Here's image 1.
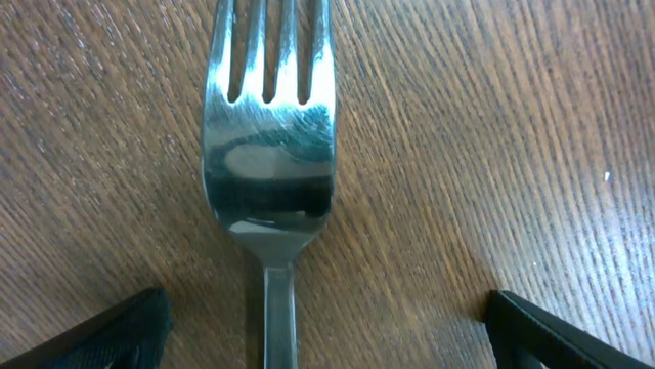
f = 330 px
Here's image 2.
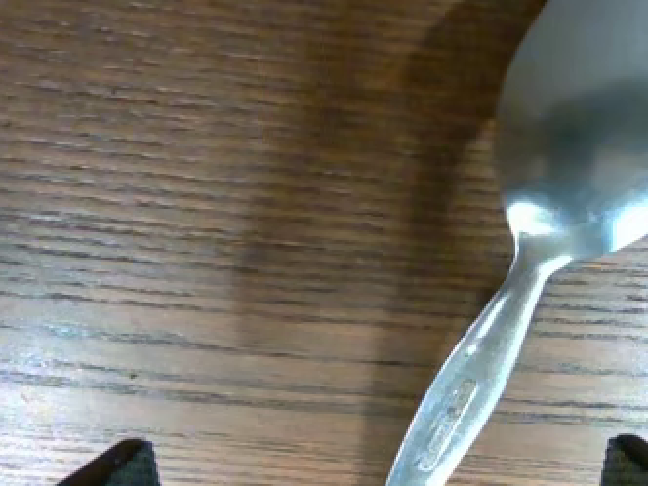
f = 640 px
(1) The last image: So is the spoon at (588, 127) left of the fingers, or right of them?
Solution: Relative to my fingers, the spoon at (588, 127) is on my right.
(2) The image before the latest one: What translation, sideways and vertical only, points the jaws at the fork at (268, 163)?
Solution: To aim the arm at the fork at (268, 163), jog it 0.5 in left and 1.8 in up.
